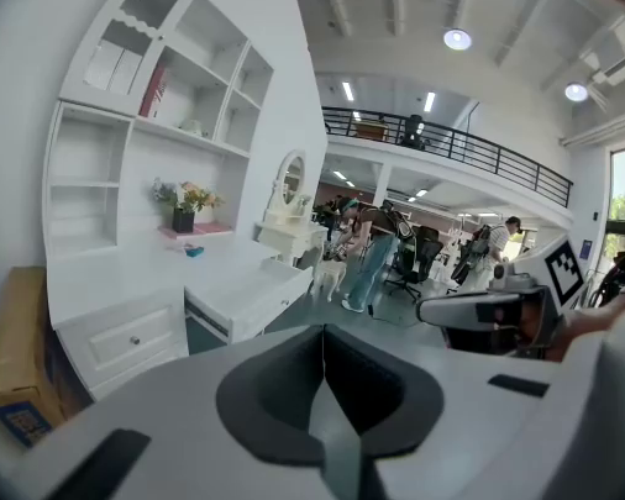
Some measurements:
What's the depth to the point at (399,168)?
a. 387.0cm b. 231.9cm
a
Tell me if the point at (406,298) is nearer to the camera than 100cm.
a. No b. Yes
a
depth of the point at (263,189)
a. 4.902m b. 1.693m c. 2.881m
b
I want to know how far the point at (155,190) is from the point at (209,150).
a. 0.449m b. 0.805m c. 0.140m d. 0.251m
a
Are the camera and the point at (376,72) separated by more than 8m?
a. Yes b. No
b
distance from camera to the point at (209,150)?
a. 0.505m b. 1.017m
b
